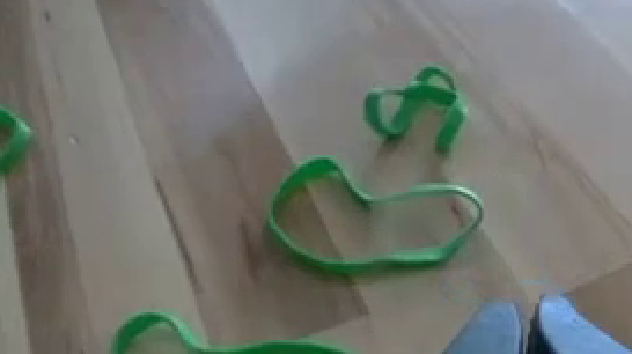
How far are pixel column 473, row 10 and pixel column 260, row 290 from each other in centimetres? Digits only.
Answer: 16.0
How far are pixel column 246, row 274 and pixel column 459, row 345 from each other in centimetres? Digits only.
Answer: 14.9
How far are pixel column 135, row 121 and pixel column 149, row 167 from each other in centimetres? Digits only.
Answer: 2.6
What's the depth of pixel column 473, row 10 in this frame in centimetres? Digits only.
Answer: 31.5
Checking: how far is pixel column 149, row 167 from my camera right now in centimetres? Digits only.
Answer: 26.5
